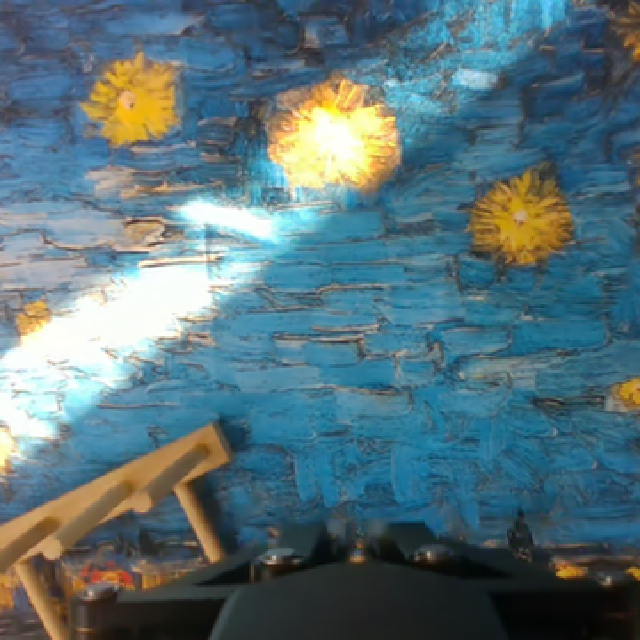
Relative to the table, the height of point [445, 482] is 0.0 centimeters.
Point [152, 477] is 1.6 centimeters above the table.
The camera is 41.5 centimeters above the table.
